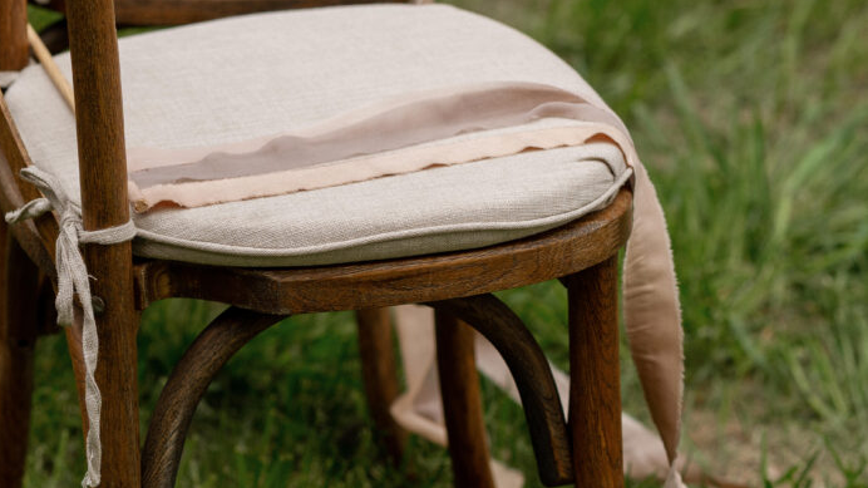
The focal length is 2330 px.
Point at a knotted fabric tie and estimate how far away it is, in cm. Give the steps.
Position in the image: (74, 290)
Endpoints: (54, 176), (100, 479)
Span in pixels = sqrt((100 - 54)**2 + (479 - 176)**2) = 306 px
Actual span ~ 21.0 cm
Distance = focal length * actual span / span in pixels = 2330 * 21.0 / 306 = 159.9 cm
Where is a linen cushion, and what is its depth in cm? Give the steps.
Position in the image: (325, 88)
Endpoints: (11, 108), (622, 159)
Span in pixels = sqrt((622 - 11)**2 + (159 - 108)**2) = 613 px
Actual span ~ 44.9 cm
Distance = focal length * actual span / span in pixels = 2330 * 44.9 / 613 = 170.7 cm
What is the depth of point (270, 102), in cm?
171.4
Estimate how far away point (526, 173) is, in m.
1.64
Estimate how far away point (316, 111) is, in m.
1.70
